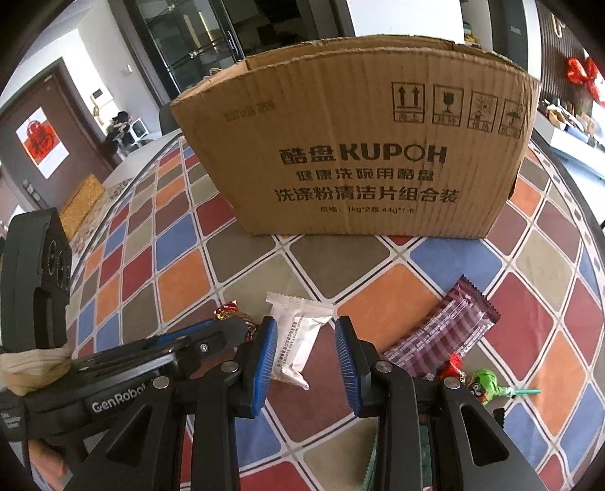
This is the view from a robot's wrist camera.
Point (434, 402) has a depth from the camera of 62 mm.
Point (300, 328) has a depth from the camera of 143 mm.
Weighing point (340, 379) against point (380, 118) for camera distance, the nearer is point (380, 118).
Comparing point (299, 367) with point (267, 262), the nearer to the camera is point (299, 367).
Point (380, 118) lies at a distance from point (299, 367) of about 150 mm.
